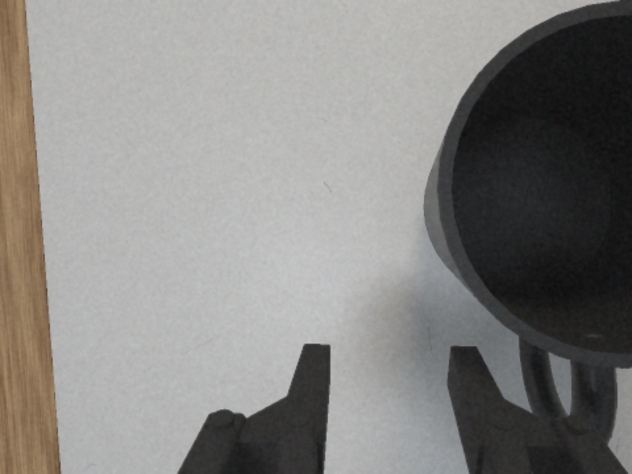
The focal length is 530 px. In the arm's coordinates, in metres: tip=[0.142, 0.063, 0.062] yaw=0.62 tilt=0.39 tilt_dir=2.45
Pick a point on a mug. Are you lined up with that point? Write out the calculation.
Mug: at (612, 194)
Going straight down, the gripper lands at: (396, 313)
Error right in the picture ≈ 0.081 m
Error up in the picture ≈ 0.050 m
Picture right, in the arm's axes = (cos(yaw), sin(yaw)) = (cos(0.62), sin(0.62)) = (0.814, 0.581)
Picture up, in the arm's axes = (-sin(yaw), cos(yaw)) = (-0.581, 0.814)
Move = error right * picture right + error up * picture up = 0.081 * (0.814, 0.581) + 0.050 * (-0.581, 0.814) = (0.037, 0.088) m
Goal = tip + move = (0.142, 0.063) + (0.037, 0.088) = (0.179, 0.151) m
Length of the move = sqrt(0.037^2 + 0.088^2) = 0.095 m
Lined up (within 0.02 m)? 0.095 >= 0.02, so no
